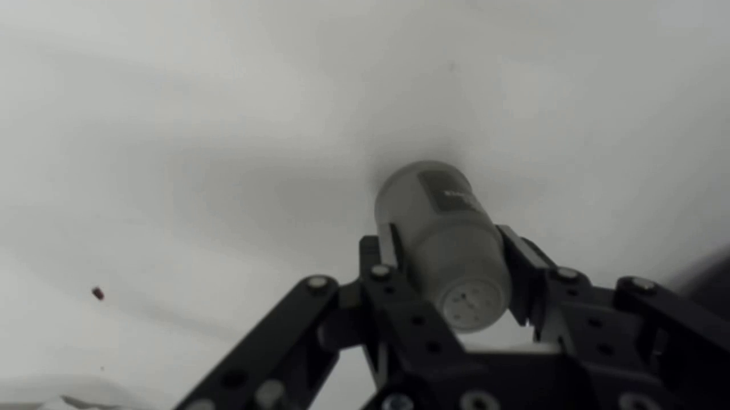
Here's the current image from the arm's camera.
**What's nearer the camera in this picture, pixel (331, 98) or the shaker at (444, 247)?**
the shaker at (444, 247)

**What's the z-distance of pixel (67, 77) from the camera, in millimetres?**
161 millimetres

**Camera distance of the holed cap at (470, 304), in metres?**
0.129 metres

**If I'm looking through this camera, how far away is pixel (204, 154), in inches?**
7.0 inches

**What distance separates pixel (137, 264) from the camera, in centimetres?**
19.6 centimetres

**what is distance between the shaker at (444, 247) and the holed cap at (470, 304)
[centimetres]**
1.9 centimetres

